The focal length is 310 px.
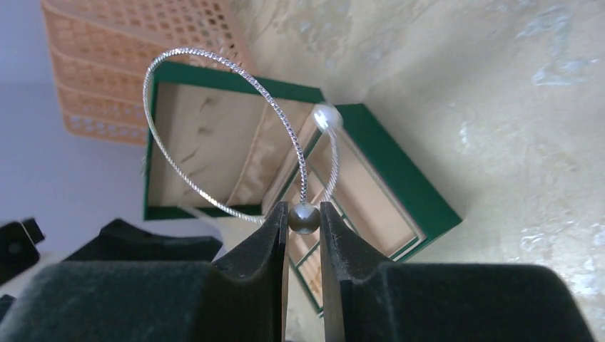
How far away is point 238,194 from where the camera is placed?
44.4 cm

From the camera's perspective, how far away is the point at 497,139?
0.866 feet

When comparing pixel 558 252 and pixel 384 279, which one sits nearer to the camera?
pixel 384 279

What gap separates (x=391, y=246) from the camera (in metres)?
0.326

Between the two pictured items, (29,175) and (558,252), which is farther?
(29,175)

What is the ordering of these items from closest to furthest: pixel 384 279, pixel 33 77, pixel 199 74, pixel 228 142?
pixel 384 279, pixel 199 74, pixel 228 142, pixel 33 77

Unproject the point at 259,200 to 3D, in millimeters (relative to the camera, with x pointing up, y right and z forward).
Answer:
(-37, -75, 473)

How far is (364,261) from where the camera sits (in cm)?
7.8

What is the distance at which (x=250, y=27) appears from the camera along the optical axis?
0.527 m

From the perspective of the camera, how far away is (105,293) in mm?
32

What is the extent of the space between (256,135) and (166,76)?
0.122m

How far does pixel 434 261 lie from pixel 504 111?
173 millimetres

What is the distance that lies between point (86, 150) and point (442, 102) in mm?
790

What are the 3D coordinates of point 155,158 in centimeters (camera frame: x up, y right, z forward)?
(1.9, -16.5, 33.1)

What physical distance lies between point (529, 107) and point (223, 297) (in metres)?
0.283

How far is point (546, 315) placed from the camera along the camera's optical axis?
3.0cm

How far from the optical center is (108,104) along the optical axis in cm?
64.0

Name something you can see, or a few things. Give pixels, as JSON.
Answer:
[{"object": "white pearl", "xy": [326, 117]}, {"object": "hoop", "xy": [213, 70]}]
